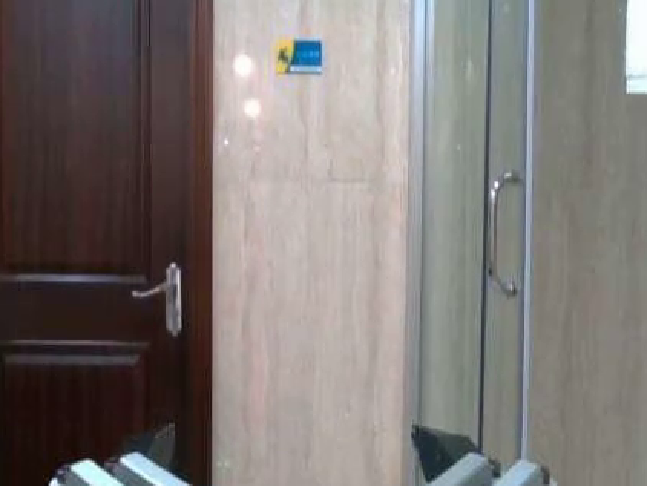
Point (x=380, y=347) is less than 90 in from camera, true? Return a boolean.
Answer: True
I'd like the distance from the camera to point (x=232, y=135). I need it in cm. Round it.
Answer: Around 126 cm.
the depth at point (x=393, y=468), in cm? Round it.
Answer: Roughly 131 cm.
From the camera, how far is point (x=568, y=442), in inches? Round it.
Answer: Roughly 54 in.
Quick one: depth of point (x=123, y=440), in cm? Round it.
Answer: Looks like 131 cm.
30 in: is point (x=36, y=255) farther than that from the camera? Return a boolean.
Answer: True
